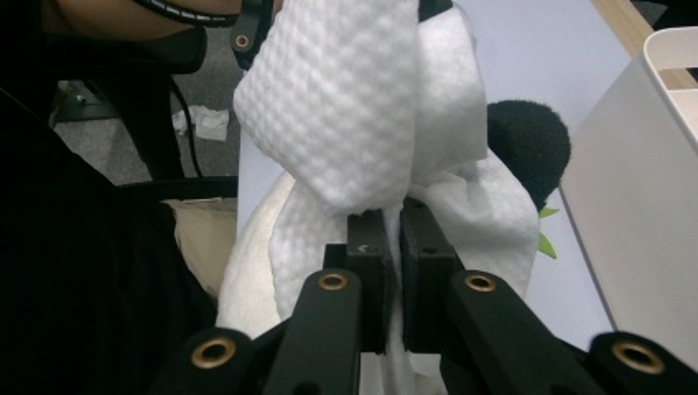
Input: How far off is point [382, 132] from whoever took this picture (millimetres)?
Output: ~82 mm
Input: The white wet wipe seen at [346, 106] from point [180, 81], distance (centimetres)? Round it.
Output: ~150 cm
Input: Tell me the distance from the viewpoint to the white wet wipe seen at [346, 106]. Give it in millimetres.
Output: ~80 mm
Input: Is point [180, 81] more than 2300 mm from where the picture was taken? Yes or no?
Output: No
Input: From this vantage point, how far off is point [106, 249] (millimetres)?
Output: ~365 mm
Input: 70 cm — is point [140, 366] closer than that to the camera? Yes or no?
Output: Yes
